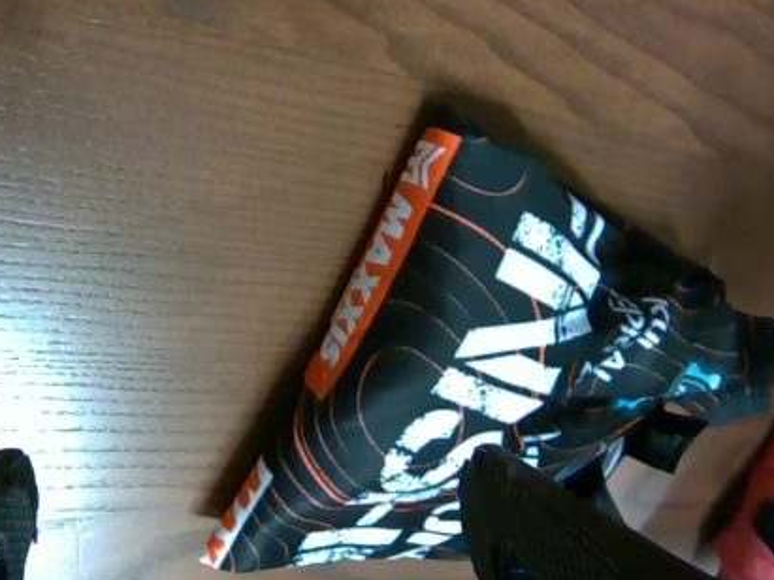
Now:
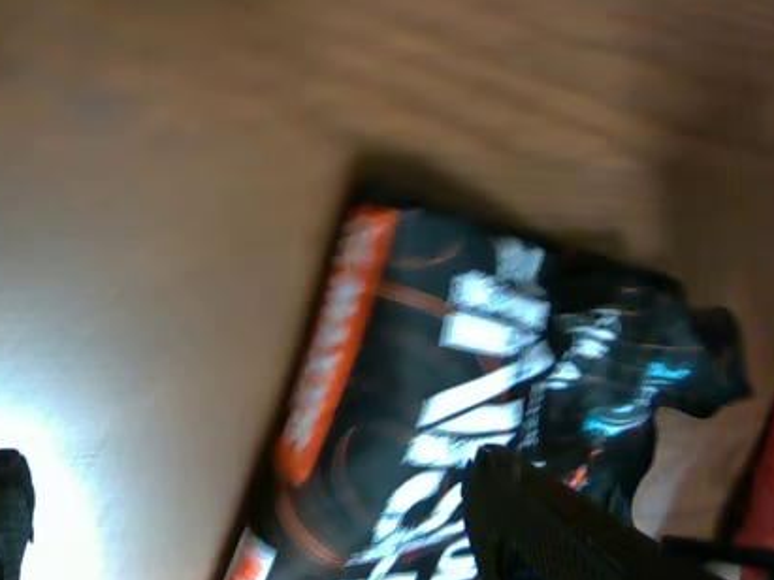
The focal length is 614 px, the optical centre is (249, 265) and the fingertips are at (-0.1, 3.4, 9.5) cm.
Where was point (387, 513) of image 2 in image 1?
[398, 446]
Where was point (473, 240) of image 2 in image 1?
[535, 183]
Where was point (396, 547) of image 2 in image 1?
[395, 495]
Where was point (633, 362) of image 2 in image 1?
[677, 357]
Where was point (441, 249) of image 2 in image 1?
[502, 182]
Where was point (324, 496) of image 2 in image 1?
[336, 425]
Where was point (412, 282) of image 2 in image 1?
[467, 210]
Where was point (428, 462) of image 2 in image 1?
[453, 399]
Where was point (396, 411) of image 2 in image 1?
[432, 339]
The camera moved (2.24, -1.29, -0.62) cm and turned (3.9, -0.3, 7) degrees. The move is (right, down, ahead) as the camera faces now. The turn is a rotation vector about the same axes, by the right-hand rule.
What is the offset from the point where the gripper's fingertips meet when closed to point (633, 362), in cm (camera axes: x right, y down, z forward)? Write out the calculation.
Match in image 1: (677, 357)
Lens distortion: small
With the camera's turn undone = (677, 357) rotated by (-3.9, 0.3, -7) degrees = (697, 346)
Disparity in x = 697 − 633 = 64 px
Pixels from centre = 697 − 249 = 448 px
Depth = (focal length × move right − pixels from centre × move ahead) / disparity = (614 × 2.24 − 448 × (-0.62)) / 64 = (1375.36 − (-277.76)) / 64 = 1653.12 / 64 = 25.8 cm
Right of the camera ≈ 16.3 cm
Down from the camera ≈ 4.2 cm
From the fingertips = (right, down, depth) − fingertips = (16.3, 4.2, 25.8) − (-0.1, 3.4, 9.5) = (16.4, 0.8, 16.3) cm
Between the fingers? no
